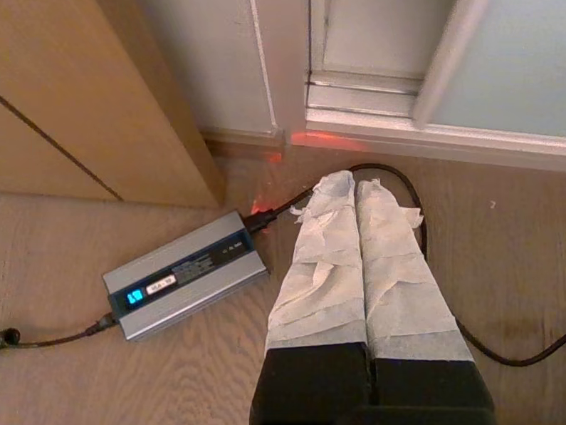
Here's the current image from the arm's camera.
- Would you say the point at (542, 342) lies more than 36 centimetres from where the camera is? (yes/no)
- yes
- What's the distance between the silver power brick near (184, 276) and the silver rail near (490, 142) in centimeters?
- around 52.4 centimetres
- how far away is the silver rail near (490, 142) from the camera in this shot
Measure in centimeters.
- around 73.7 centimetres
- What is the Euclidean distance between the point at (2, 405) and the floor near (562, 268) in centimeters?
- around 89.5 centimetres
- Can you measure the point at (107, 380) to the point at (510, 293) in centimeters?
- around 63.8 centimetres
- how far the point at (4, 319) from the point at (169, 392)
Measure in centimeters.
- around 29.1 centimetres
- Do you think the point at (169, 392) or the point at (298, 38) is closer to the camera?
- the point at (298, 38)
